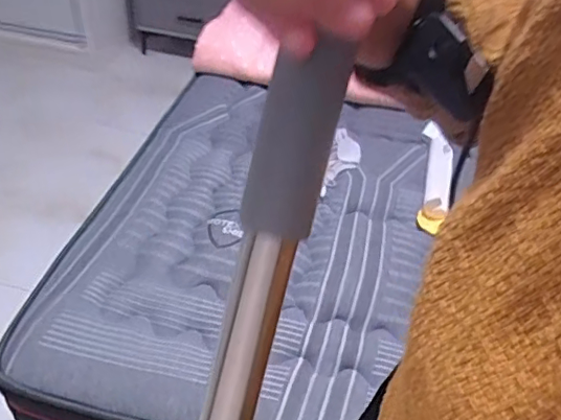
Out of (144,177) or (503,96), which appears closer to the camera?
(503,96)

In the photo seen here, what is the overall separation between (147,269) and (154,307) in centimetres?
8.4

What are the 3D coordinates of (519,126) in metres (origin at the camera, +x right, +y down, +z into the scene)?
(0.115, -0.040, 0.282)

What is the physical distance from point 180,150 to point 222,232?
254mm

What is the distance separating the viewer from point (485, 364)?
9.66 inches

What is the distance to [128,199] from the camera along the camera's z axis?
111.5cm

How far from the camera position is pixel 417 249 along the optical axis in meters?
1.093

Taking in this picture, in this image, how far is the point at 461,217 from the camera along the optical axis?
285mm

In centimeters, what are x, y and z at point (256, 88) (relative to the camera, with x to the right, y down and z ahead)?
(-5.8, -30.0, 143.9)

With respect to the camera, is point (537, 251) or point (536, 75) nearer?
point (537, 251)

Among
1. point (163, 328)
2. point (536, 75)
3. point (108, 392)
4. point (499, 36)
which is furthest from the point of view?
point (163, 328)

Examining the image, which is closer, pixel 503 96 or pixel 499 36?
pixel 503 96

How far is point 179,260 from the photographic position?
104.6 centimetres

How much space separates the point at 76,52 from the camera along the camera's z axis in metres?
2.124

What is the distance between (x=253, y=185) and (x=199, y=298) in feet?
2.521

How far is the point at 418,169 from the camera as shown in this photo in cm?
122.4

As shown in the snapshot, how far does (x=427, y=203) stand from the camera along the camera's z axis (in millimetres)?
1125

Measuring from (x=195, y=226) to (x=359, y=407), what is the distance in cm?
46.1

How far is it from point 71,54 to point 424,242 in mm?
1601

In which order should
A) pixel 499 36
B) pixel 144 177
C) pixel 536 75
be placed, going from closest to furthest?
pixel 536 75
pixel 499 36
pixel 144 177

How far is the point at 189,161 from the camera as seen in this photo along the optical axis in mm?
1228

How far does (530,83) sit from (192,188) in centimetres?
94.2

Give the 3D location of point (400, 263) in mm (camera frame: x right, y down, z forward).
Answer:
(221, 99, 1078)
